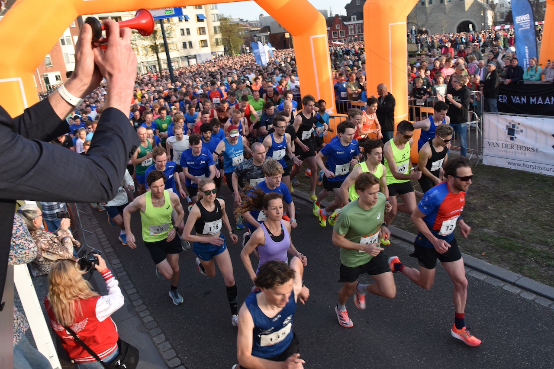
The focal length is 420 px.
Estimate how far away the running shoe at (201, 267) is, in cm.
486.3
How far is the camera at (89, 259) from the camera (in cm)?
304.2
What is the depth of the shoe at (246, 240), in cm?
529.4
